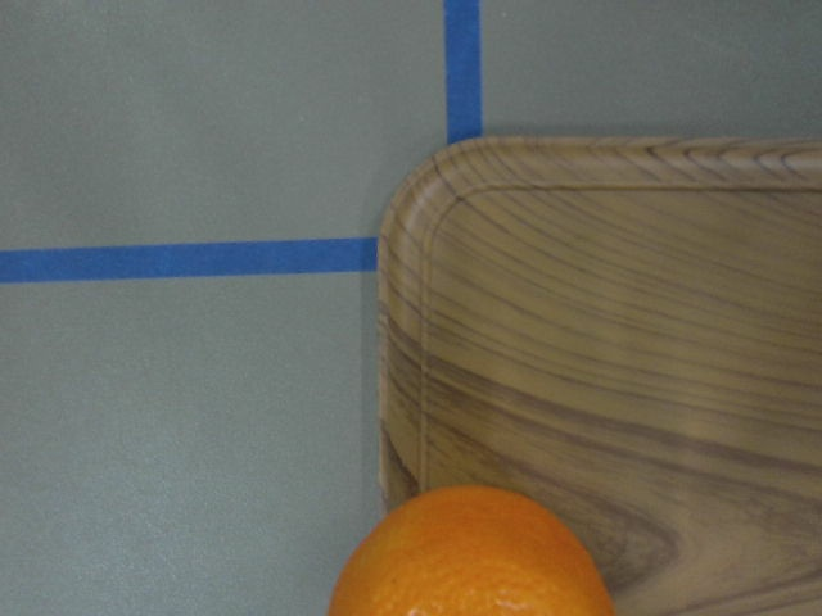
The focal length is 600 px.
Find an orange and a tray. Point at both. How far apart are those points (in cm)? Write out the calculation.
Orange: at (460, 551), depth ≈ 12.9 cm
Tray: at (600, 304), depth ≈ 15.9 cm
Gap across the image ≈ 6.6 cm
Depth gap = 15.9 − 12.9 = 3.0 cm
Distance = √(gap across the image² + depth gap²) = √(6.6² + 3.0²) = 7.2 cm
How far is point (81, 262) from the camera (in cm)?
17.6
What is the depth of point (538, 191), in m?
0.16
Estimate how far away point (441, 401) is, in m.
0.17
